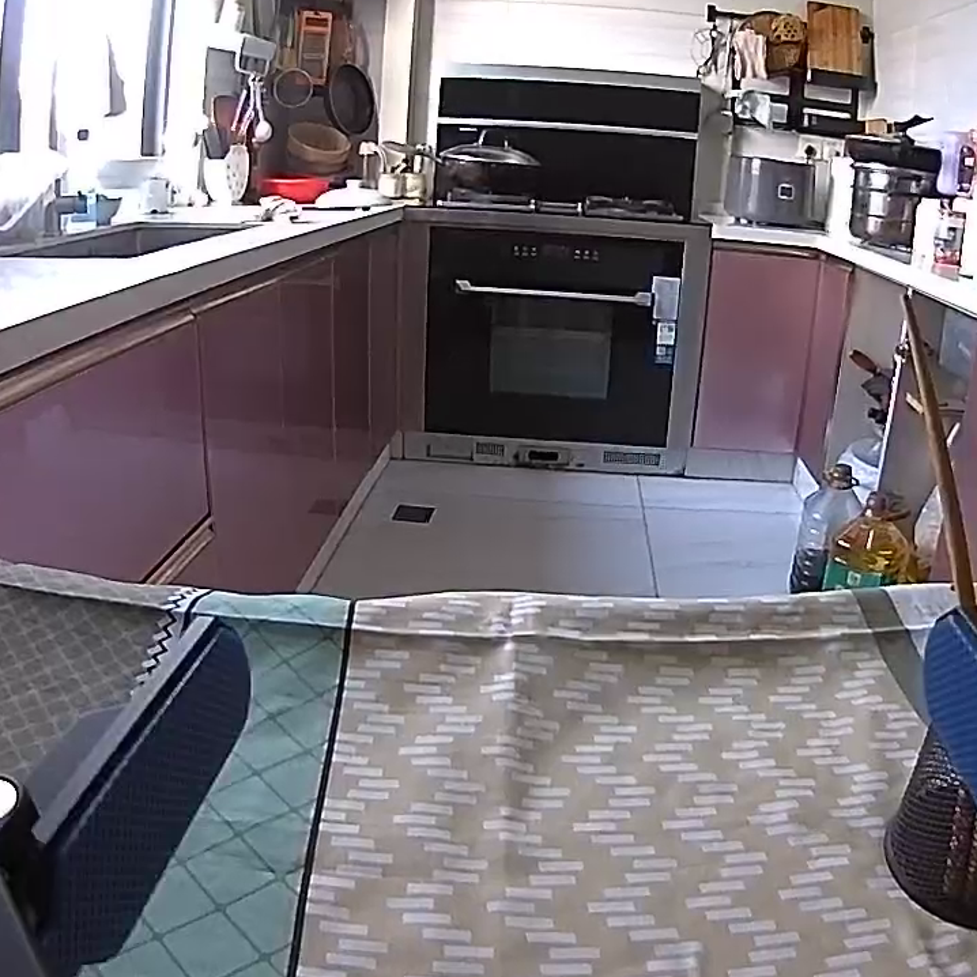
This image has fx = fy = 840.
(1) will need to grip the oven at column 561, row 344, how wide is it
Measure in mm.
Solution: Roughly 819 mm.
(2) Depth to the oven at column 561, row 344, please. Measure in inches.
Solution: Maybe 99 in.
